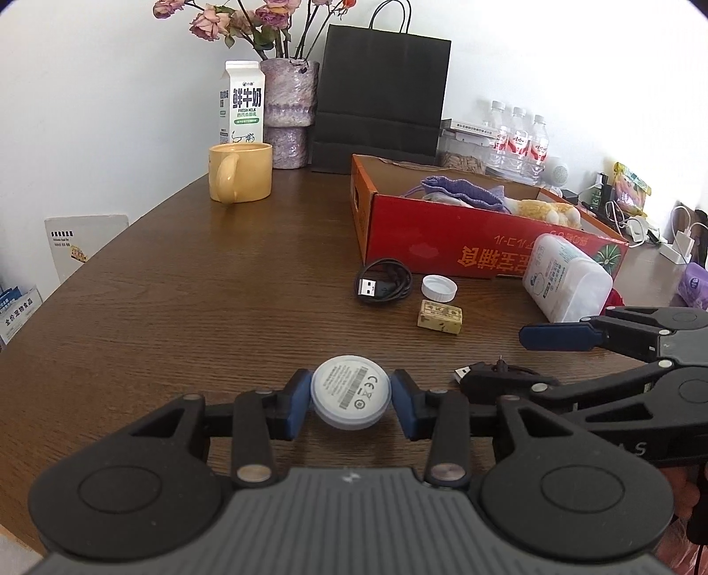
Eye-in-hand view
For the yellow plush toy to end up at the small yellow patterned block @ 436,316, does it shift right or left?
left

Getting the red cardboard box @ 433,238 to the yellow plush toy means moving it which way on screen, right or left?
right

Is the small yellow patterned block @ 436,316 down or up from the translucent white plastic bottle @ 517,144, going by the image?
down

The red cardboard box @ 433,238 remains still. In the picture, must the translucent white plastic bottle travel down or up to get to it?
down

